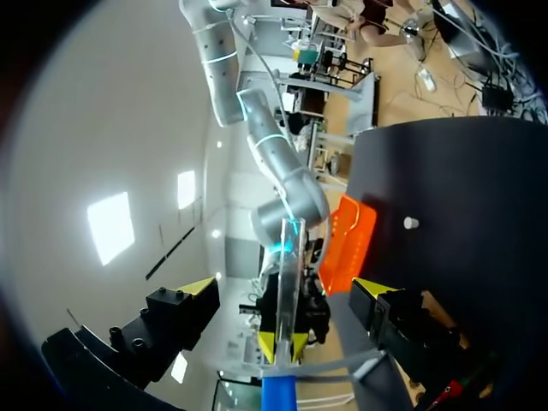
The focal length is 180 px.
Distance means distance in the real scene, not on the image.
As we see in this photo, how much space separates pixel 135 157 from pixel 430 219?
237.0 cm

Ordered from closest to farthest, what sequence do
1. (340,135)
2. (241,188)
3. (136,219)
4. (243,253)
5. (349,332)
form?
(349,332) < (136,219) < (340,135) < (241,188) < (243,253)

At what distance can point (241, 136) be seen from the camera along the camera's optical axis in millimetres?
4823

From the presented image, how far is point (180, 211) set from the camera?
2.790 metres

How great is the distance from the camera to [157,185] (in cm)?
203.7

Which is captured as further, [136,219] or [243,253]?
[243,253]

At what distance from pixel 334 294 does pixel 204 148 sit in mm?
3788

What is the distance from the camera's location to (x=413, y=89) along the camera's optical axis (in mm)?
971

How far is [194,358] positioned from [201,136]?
5011 mm

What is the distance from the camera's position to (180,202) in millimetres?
2681

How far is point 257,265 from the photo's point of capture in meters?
6.141

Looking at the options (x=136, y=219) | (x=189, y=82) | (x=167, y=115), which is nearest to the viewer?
(x=136, y=219)

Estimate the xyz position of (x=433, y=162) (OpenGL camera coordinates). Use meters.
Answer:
(0.278, 0.097, -0.241)

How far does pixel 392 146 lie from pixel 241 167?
16.533 feet

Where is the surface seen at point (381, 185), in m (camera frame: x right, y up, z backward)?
(0.263, 0.078, -0.434)

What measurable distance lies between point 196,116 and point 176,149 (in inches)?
34.52

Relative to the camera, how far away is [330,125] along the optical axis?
358.2 cm

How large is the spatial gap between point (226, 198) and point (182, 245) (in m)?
2.592

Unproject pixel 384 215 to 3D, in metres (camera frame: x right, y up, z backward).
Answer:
(0.255, -0.002, -0.408)

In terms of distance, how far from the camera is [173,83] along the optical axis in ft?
5.583

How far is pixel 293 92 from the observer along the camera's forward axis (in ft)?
14.261

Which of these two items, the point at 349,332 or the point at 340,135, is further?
the point at 340,135
